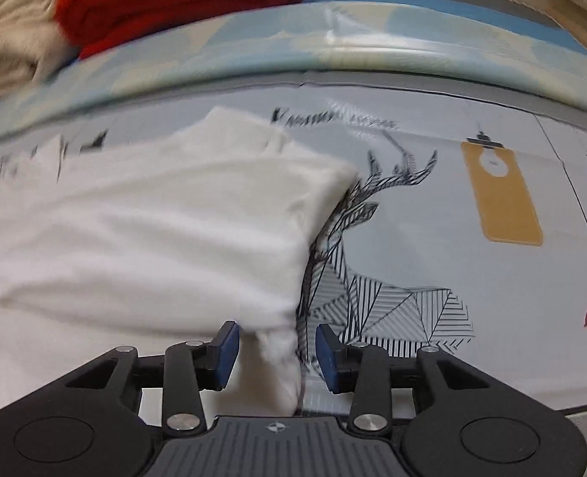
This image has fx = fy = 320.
Operator: Camera distance of pixel [76, 77]? Use mm. Just the number.
Robot: 508
Operator: Need to know how much deeper pixel [35, 124] is than pixel [153, 247]. Use mm. Just the number.
Robot: 212
Operator: What's the 3D distance the red knit at [179, 4] to pixel [102, 112]? Use mm. Just the number.
Robot: 310
Operator: Need the closer of pixel [192, 92] and the red knit at [179, 4] to the camera.
Robot: pixel [192, 92]
Operator: depth of pixel [81, 20]
Use mm. Just the number.
Robot: 472
Operator: Guess how far pixel [68, 156] is from the lens. Use mm. Just the number.
Robot: 326
Operator: How much distance lies between pixel [81, 20] and pixel [68, 156], point to point? Use mm. Just the number.
Robot: 463
